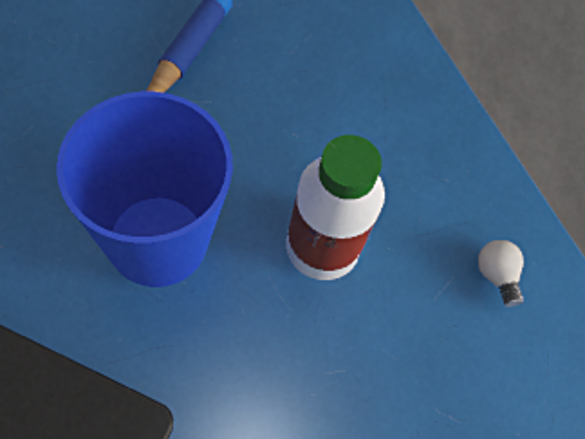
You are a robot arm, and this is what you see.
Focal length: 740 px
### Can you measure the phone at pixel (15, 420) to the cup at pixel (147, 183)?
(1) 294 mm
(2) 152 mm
2

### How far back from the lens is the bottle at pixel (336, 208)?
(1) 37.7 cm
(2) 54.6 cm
1

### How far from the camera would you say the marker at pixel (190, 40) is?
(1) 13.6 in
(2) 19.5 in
2

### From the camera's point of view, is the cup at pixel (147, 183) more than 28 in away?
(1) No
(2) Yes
1

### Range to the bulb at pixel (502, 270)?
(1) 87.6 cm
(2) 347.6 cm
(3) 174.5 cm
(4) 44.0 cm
4

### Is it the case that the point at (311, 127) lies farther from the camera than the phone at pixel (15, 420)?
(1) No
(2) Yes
2

